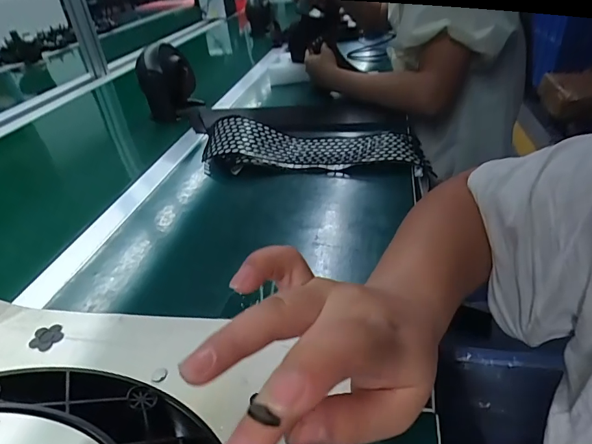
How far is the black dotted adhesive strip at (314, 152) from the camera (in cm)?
61.4
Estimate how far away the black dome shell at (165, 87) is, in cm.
82.9
